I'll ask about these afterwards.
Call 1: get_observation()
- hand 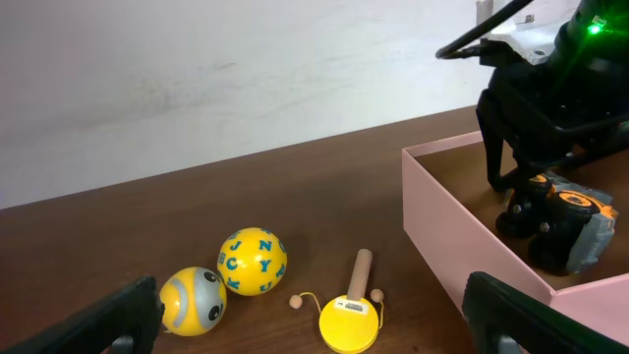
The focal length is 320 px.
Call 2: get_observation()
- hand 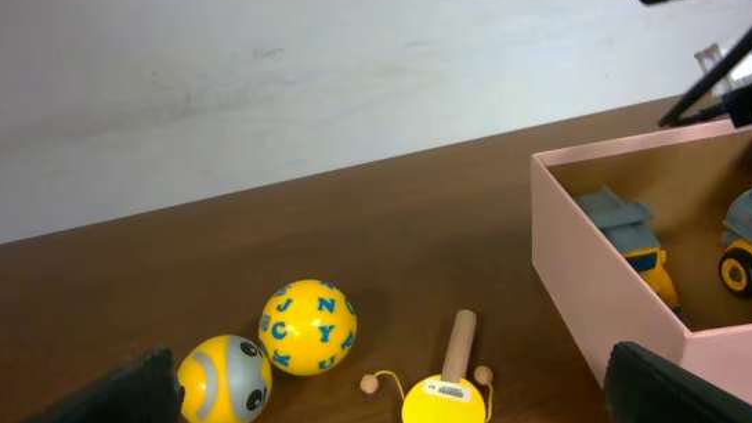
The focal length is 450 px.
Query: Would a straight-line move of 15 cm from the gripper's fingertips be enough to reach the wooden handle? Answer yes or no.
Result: No.
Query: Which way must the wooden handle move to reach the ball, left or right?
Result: left
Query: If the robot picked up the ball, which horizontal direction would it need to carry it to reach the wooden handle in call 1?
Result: right
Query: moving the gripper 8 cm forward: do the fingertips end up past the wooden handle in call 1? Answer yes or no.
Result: No.
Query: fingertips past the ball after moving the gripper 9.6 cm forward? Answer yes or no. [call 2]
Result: No.
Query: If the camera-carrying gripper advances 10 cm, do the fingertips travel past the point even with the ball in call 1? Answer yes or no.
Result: No.
